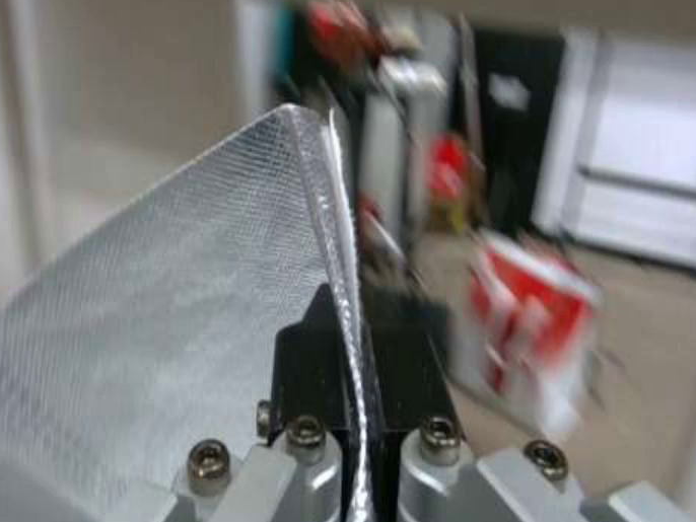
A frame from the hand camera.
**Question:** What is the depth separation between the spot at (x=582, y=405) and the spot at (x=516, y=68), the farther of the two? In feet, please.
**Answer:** 4 ft

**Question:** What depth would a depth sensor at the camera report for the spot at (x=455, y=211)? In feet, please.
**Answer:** 9 ft

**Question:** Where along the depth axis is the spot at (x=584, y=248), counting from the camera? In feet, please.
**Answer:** 9 ft

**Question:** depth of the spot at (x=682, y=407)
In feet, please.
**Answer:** 5 ft

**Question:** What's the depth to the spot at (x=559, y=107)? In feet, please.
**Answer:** 9 ft

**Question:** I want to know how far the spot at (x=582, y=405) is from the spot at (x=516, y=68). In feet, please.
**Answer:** 5 ft

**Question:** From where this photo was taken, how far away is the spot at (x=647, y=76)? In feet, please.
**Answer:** 8 ft

